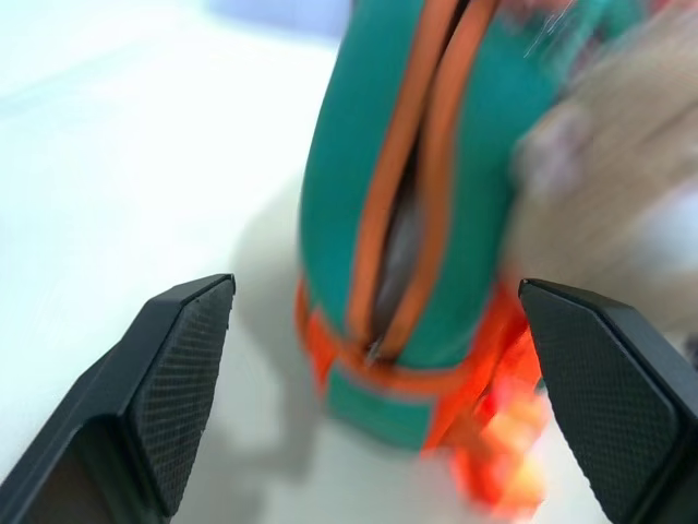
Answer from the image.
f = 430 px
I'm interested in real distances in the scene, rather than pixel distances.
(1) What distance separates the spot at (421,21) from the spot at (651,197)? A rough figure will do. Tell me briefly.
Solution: It's about 0.07 m.
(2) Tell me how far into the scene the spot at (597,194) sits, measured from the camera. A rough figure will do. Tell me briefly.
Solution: Around 0.10 m.
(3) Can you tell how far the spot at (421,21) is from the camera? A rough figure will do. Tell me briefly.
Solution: The depth is 0.10 m.
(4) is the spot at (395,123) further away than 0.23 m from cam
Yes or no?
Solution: no
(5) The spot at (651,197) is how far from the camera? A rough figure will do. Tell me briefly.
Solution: I'd say 0.09 m.
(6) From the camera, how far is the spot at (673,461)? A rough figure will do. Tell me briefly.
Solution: 0.06 m from the camera.
